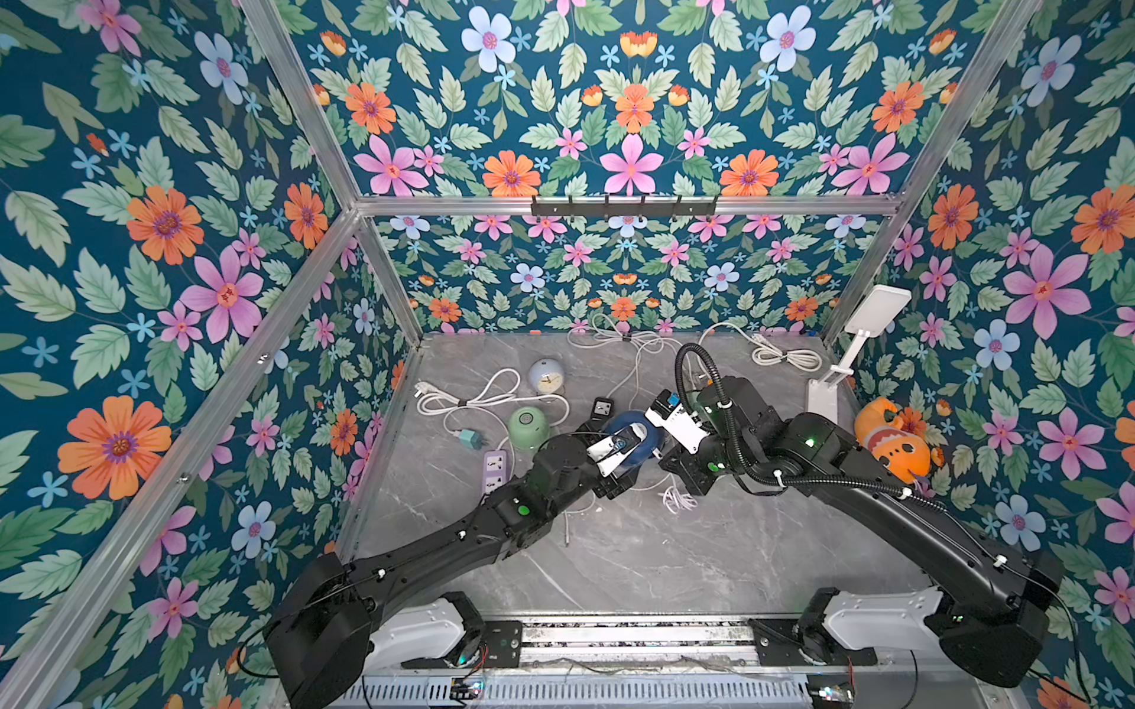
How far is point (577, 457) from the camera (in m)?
0.590
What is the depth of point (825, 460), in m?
0.471
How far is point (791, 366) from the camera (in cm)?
115.0
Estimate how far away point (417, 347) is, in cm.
124.7
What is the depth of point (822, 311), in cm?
121.8
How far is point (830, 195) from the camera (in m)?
0.947
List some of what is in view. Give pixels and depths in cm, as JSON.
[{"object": "green charger adapter", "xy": [472, 439], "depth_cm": 97.6}, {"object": "white lamp cord bundle", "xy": [768, 353], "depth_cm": 117.3}]
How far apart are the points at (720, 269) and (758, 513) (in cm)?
59.5
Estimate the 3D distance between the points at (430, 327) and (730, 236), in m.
0.856
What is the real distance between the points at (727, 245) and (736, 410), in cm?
65.6
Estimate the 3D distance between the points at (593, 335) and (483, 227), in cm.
40.5
